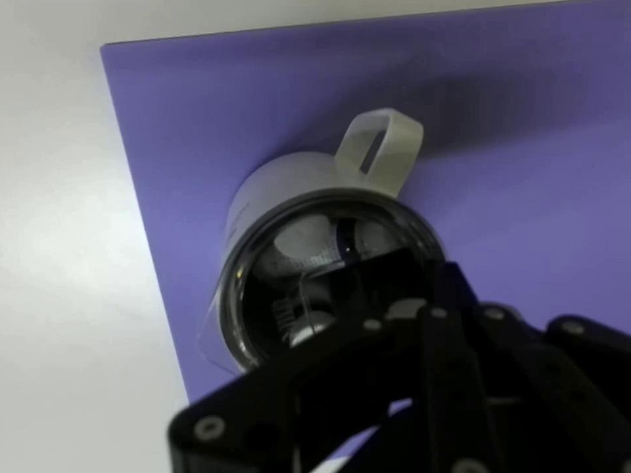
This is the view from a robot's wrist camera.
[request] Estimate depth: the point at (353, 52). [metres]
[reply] 0.243m
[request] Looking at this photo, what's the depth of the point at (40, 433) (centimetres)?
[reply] 28.6cm
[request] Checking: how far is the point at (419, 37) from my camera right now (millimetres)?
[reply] 244mm
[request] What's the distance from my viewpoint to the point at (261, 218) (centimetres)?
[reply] 16.5cm
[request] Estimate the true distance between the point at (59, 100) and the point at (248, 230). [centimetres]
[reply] 13.3cm
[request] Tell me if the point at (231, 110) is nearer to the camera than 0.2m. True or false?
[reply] false
